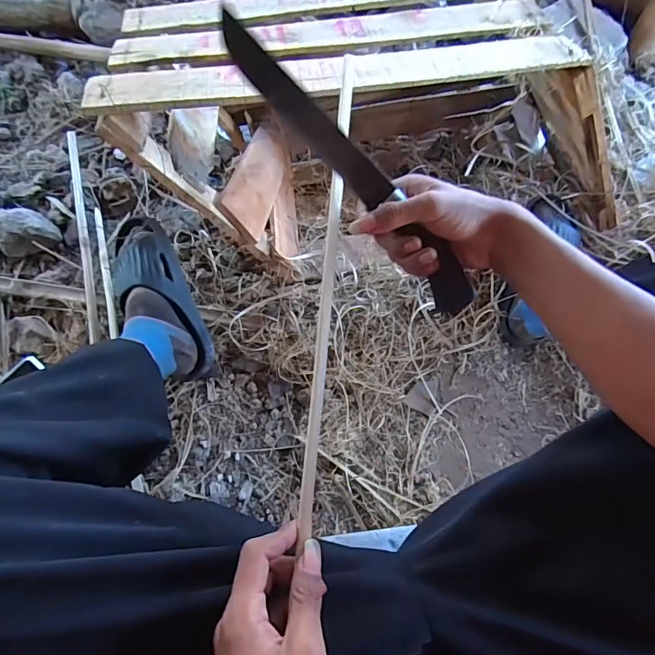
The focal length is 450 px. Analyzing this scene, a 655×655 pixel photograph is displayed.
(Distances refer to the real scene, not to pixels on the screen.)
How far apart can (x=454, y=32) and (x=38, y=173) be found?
796 millimetres

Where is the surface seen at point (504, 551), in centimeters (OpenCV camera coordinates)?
(13.8, 17.5, 35.3)

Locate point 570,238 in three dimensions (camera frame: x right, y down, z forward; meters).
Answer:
(0.425, -0.156, 0.793)

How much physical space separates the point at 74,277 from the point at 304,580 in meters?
0.69

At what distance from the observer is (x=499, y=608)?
33.9 cm

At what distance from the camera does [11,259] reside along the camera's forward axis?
2.620 feet

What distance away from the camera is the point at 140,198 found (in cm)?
87.2

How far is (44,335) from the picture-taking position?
27.63 inches

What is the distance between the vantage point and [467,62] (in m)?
0.56

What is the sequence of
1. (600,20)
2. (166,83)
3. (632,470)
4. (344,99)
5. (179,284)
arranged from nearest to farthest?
(632,470)
(344,99)
(166,83)
(179,284)
(600,20)

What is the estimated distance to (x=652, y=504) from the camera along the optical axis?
32.9 centimetres

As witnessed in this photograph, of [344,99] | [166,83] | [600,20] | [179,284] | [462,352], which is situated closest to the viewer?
[344,99]

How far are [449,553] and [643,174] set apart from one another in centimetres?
91.5

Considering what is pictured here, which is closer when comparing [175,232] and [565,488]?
[565,488]

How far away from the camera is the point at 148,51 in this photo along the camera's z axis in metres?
0.61

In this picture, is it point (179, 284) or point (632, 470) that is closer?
point (632, 470)

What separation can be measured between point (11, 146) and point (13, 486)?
93.1 centimetres

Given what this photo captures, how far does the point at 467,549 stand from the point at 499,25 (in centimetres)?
66.0

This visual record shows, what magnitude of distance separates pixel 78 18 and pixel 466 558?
4.432 ft

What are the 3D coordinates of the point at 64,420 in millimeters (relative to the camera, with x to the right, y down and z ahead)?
(-223, 79, 384)

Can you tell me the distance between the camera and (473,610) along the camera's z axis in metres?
0.34

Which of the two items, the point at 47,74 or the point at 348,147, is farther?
the point at 47,74

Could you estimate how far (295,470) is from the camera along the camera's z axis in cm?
65.8
